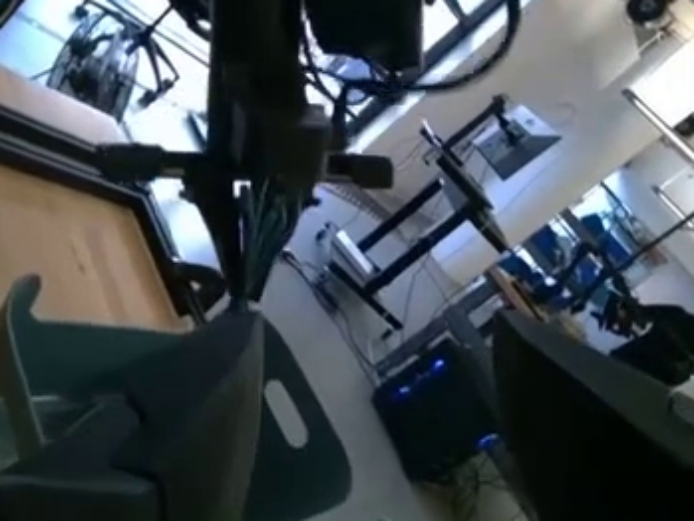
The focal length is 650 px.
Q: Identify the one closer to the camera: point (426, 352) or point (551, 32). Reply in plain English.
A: Looking at point (426, 352) and point (551, 32), what sits nearer the lens is point (426, 352).
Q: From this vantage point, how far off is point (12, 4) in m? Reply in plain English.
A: Point (12, 4) sits 2.32 m from the camera.
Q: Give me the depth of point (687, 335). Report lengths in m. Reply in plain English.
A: The camera is separated from point (687, 335) by 3.20 m.
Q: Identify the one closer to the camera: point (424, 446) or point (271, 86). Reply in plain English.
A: Between point (271, 86) and point (424, 446), the nearer to the camera turns out to be point (271, 86).
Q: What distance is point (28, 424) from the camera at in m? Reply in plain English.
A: Measured from the camera, point (28, 424) is 0.30 m away.
